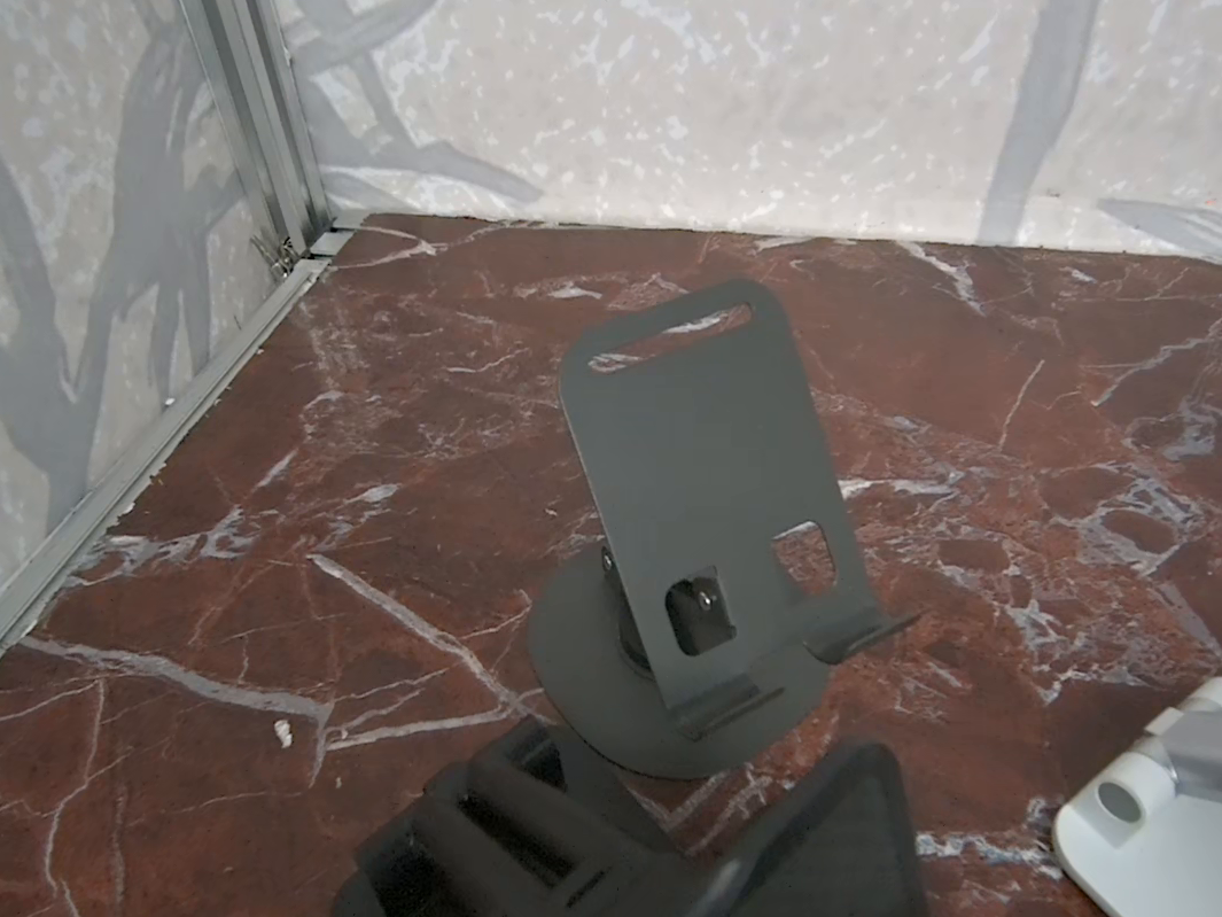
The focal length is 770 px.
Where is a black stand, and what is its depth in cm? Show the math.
Pixel: (686, 643)
Edge pixels: (594, 330), (764, 747)
Size in pixels = √((764 - 594)² + (747 - 330)²) = 450 px
Physical size ≈ 11.1 cm
Distance from the camera = focal length · physical size / size in pixels = 770 · 11.1 / 450 = 19.0 cm
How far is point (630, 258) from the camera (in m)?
0.374
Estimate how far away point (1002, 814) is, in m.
0.187
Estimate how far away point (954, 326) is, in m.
0.322
